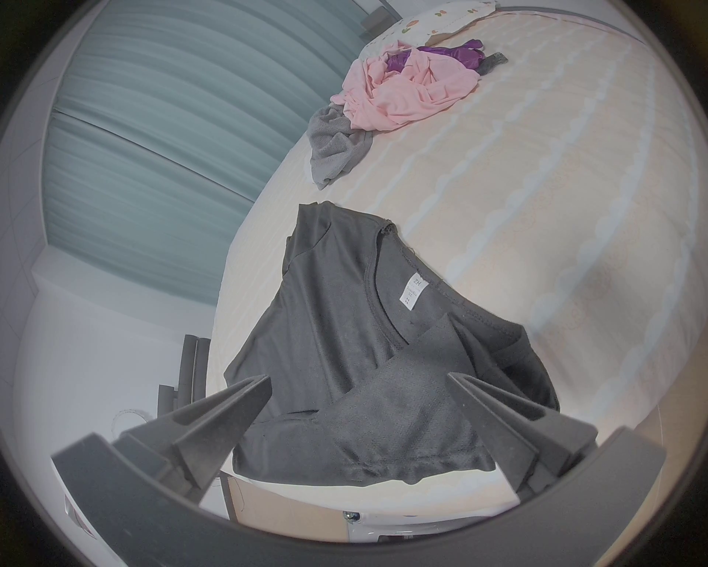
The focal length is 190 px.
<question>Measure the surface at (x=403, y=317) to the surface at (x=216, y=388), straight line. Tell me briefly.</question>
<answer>The 3D distance between the surface at (x=403, y=317) and the surface at (x=216, y=388) comes to 78.8 centimetres.</answer>
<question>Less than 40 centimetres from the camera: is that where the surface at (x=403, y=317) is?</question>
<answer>yes</answer>
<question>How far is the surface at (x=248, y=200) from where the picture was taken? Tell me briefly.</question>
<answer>In this image, the depth of the surface at (x=248, y=200) is roughly 143.3 centimetres.</answer>
